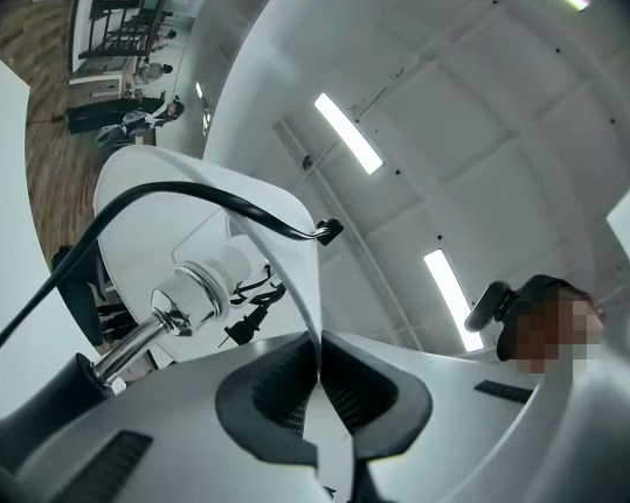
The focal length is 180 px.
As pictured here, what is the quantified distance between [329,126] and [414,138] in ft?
4.550

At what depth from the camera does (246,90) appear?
2.209m

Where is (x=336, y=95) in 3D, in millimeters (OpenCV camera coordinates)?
(340, -2563, 2288)

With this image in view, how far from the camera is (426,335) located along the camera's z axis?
8.223 feet

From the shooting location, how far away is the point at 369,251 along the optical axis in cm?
264.0

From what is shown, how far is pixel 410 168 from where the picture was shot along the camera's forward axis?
2119 mm

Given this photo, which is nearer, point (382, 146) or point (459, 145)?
point (459, 145)

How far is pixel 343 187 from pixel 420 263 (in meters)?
1.710

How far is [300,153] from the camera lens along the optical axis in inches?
117.86

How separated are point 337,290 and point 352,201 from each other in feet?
5.604

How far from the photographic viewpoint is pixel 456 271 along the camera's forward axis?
206.5 centimetres

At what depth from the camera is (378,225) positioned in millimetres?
2634

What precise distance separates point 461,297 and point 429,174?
63.03 inches

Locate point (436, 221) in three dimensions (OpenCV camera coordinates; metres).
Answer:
(1.651, -0.402, 2.101)

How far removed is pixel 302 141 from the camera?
9.792ft

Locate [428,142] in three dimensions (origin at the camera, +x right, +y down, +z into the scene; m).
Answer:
(1.513, -1.440, 1.874)

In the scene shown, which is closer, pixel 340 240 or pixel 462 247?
pixel 462 247

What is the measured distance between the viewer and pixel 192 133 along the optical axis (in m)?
4.758

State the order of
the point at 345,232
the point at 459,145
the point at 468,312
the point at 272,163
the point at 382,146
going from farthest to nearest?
the point at 272,163 → the point at 345,232 → the point at 382,146 → the point at 459,145 → the point at 468,312

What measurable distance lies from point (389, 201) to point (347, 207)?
0.709 meters

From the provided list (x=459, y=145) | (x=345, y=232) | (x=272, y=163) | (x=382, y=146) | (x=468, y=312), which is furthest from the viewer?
(x=272, y=163)

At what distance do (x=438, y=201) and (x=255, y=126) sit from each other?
11.600ft
